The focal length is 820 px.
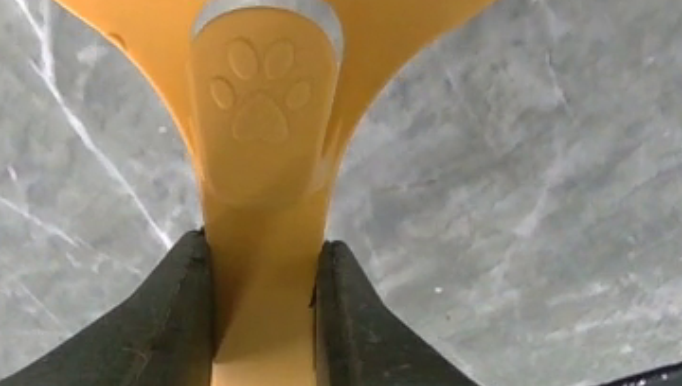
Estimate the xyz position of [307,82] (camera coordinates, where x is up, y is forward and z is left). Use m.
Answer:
(0.016, 0.119, 0.005)

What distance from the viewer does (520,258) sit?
0.867ft

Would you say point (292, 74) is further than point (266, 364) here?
No

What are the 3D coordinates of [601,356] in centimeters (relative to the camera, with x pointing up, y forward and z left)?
(-5.9, 30.0, -9.3)

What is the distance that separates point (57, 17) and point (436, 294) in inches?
5.95

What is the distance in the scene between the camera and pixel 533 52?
0.21 m

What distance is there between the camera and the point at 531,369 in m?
0.31

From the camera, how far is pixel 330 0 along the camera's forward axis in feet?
0.42

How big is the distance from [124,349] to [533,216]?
0.586 feet

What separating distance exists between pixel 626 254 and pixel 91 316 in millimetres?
191

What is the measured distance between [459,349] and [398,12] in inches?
7.75

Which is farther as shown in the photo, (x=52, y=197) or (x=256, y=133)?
(x=52, y=197)

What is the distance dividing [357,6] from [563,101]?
105 mm

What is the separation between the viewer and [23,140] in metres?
0.24

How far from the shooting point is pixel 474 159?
23.5cm

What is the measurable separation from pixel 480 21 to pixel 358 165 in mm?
59

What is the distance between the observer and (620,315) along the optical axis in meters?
0.28

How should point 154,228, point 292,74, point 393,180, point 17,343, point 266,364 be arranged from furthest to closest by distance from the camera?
point 17,343 > point 154,228 > point 393,180 > point 266,364 > point 292,74

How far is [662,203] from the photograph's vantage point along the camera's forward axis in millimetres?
242

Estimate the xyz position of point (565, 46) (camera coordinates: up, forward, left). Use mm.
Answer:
(37, 205, -56)

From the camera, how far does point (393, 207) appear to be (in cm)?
25.1

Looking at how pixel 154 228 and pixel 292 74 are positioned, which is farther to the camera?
pixel 154 228

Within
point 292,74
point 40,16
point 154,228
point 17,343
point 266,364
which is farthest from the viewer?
point 17,343
